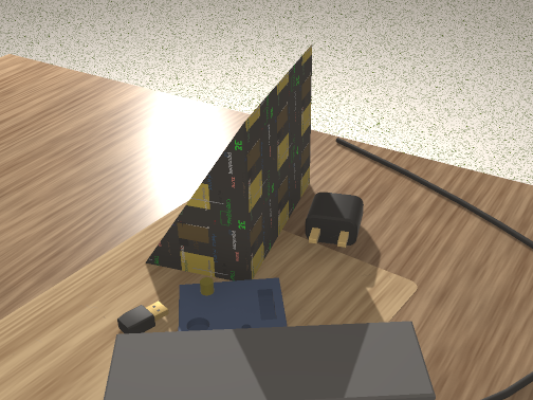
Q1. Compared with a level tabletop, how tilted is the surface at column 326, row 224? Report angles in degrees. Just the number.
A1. 88

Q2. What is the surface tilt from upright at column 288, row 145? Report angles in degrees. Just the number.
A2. 0

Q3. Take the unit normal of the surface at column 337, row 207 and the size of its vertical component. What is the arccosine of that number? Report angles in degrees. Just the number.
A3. 0

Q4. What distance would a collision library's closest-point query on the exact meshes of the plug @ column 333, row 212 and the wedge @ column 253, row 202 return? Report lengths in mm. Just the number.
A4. 19

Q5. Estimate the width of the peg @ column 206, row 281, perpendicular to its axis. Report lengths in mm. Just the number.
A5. 9

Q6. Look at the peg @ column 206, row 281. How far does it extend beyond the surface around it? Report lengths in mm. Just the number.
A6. 9

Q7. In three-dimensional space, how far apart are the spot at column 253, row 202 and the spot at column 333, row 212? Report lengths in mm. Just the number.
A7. 83

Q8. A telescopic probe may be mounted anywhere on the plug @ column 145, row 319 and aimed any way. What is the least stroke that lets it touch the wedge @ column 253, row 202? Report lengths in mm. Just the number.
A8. 45

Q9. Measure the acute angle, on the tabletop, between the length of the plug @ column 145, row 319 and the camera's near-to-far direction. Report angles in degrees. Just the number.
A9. 50

